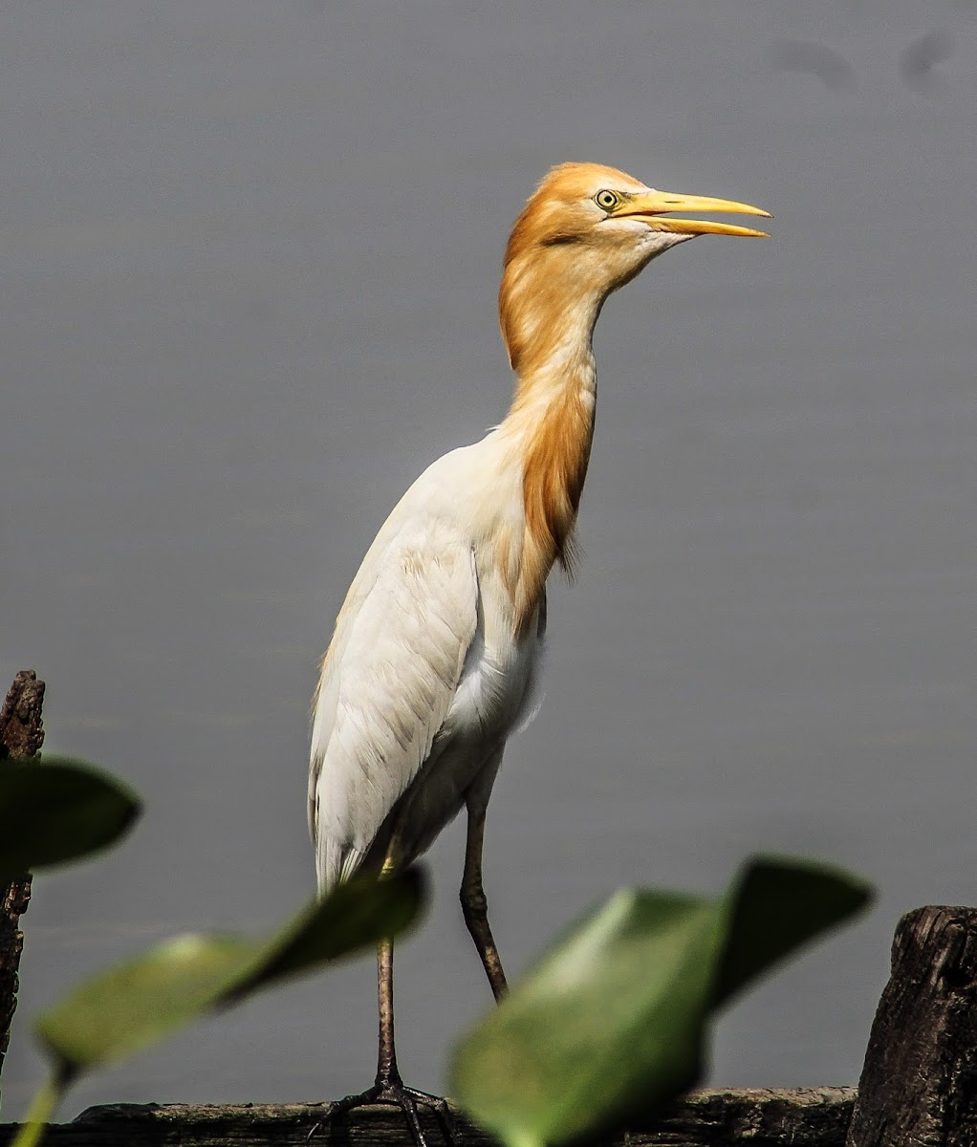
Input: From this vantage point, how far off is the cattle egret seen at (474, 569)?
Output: Depth: 107.0 cm.
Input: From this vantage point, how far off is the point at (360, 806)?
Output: Depth: 109.0 cm.
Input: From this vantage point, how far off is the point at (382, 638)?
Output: Depth: 107.6 cm.
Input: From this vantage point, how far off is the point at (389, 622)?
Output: Depth: 107.3 cm.
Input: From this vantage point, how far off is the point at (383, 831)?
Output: Depth: 110.5 cm.
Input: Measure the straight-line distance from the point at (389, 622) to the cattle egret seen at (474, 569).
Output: They're about 4.7 cm apart.
